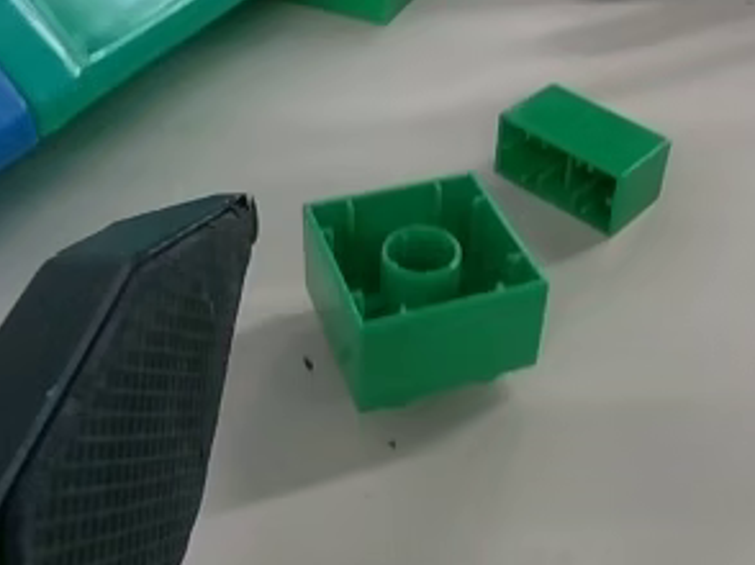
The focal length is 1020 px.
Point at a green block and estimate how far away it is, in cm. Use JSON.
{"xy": [422, 283], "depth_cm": 16.3}
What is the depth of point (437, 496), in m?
0.157
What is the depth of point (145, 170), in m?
0.215
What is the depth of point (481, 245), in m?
0.178
